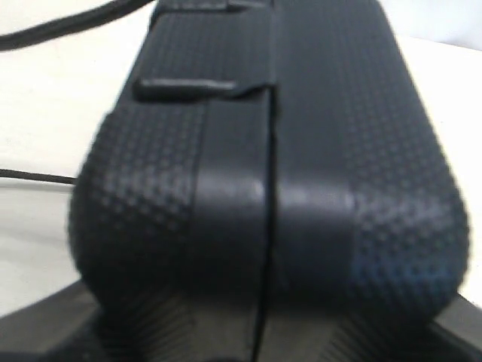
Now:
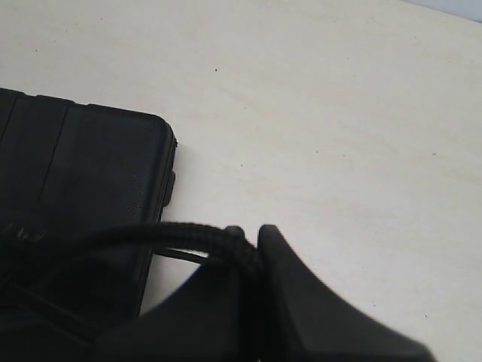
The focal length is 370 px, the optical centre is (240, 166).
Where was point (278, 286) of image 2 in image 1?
on the gripper
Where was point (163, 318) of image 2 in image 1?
on the gripper
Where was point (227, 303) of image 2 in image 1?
on the gripper
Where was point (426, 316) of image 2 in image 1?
out of view
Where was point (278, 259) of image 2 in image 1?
on the gripper
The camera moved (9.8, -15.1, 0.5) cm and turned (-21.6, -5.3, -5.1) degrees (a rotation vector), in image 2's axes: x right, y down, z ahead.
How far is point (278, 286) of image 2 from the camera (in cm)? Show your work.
Same point in image 1: it moves with the camera, so can't triangulate
Estimated depth ≈ 7.9 cm
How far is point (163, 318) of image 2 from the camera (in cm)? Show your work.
Same point in image 1: it moves with the camera, so can't triangulate
Estimated depth ≈ 6.5 cm
